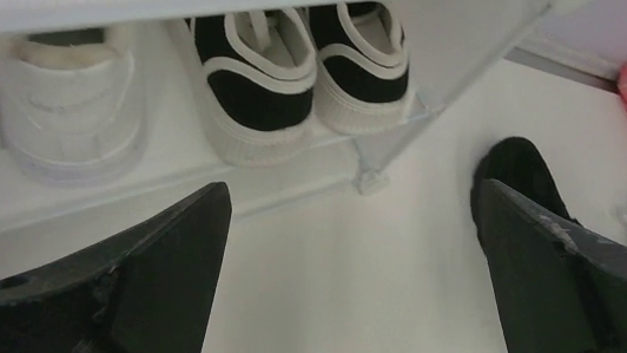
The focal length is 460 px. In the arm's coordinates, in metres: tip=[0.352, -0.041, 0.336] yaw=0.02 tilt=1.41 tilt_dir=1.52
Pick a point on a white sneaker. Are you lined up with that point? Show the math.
White sneaker: at (67, 89)
Going straight down, the gripper lands at: (217, 317)
Gap right in the image: about -0.108 m
Gap up in the image: about 0.062 m
Image right, in the arm's axes = (cos(yaw), sin(yaw)) = (cos(0.02), sin(0.02)) = (1.000, 0.020)
Image up, in the arm's axes = (-sin(yaw), cos(yaw)) = (-0.020, 1.000)
Move = gap right * image right + gap up * image up = -0.108 * (1.000, 0.020) + 0.062 * (-0.020, 1.000) = (-0.109, 0.060) m
New position = tip + move = (0.352, -0.041) + (-0.109, 0.060) = (0.243, 0.019) m
Distance to move = sqrt((-0.109)^2 + 0.060^2) = 0.124 m
Lined up (within 0.02 m)? 0.124 >= 0.02, so no
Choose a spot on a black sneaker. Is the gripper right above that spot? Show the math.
Black sneaker: at (249, 60)
Going straight down, the gripper lands at: (217, 317)
Gap right in the image: about -0.028 m (measured parallel to the ground, though from here the point appears right of the landing spot)
Gap up in the image: about 0.113 m
Image right, in the arm's axes = (cos(yaw), sin(yaw)) = (cos(0.02), sin(0.02)) = (1.000, 0.020)
Image up, in the arm's axes = (-sin(yaw), cos(yaw)) = (-0.020, 1.000)
Move = gap right * image right + gap up * image up = -0.028 * (1.000, 0.020) + 0.113 * (-0.020, 1.000) = (-0.030, 0.112) m
New position = tip + move = (0.352, -0.041) + (-0.030, 0.112) = (0.322, 0.071) m
Distance to move = sqrt((-0.030)^2 + 0.112^2) = 0.116 m
Lined up (within 0.02 m)? 0.116 >= 0.02, so no
